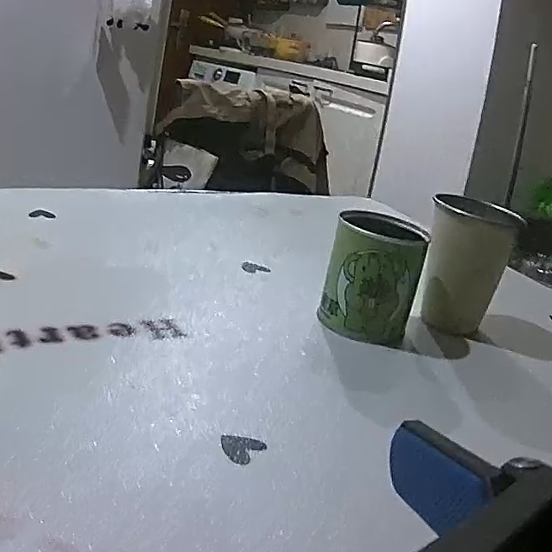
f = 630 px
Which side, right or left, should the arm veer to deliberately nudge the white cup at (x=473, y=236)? right
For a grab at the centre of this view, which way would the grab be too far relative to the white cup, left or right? left
